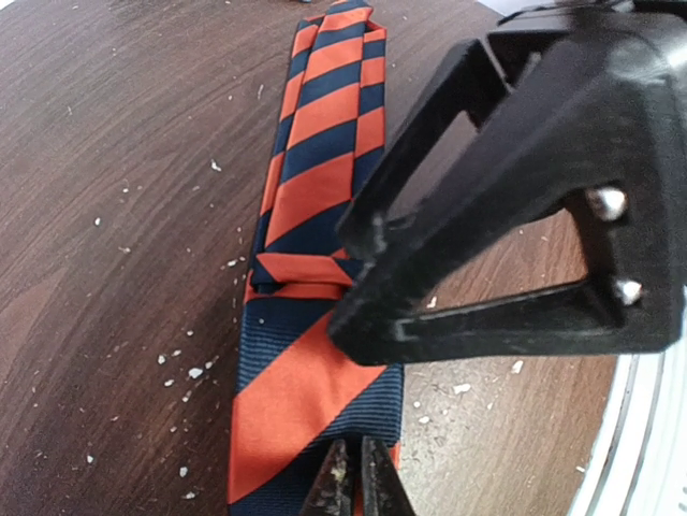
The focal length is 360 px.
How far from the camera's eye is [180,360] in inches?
5.15

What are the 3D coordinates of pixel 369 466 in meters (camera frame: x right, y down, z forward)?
(0.004, 0.046, 0.075)

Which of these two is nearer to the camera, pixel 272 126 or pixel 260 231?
pixel 260 231

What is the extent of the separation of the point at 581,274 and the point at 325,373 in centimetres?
17.7

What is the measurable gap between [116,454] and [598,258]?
169mm

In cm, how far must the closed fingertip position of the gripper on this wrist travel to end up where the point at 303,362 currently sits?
3.1

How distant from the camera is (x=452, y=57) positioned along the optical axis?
0.10 m

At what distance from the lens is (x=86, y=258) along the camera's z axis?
138 millimetres

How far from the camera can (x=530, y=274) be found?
18.1cm

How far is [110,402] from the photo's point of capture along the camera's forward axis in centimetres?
11.7

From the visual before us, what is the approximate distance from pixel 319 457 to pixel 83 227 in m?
0.15

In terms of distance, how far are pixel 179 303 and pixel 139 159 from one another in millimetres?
87

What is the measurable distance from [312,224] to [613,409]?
0.19 metres

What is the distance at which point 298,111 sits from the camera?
0.18m

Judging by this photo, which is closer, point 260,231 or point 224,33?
point 260,231

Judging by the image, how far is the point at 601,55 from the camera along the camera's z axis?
36 mm

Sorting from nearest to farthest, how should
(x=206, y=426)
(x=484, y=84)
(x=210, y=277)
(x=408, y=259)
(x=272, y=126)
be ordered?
(x=408, y=259), (x=484, y=84), (x=206, y=426), (x=210, y=277), (x=272, y=126)

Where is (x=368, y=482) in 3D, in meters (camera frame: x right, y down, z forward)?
(0.003, 0.046, 0.069)

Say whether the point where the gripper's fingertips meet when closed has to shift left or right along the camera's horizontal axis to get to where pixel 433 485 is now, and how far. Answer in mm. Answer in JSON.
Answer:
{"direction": "right", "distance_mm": 32}

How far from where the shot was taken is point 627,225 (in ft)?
0.16

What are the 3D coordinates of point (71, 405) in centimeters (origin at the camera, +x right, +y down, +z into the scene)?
(-11.8, 5.7, 11.1)

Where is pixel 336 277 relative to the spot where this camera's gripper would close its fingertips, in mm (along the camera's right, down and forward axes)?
(-7, -49, 42)

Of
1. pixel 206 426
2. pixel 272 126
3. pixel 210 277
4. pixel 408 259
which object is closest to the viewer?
pixel 408 259

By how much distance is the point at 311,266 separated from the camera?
13.8 cm

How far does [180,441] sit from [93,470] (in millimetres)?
43

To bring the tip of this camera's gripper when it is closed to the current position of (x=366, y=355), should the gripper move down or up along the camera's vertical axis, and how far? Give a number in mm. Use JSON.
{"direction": "up", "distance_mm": 33}

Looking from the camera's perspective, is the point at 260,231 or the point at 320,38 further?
the point at 320,38
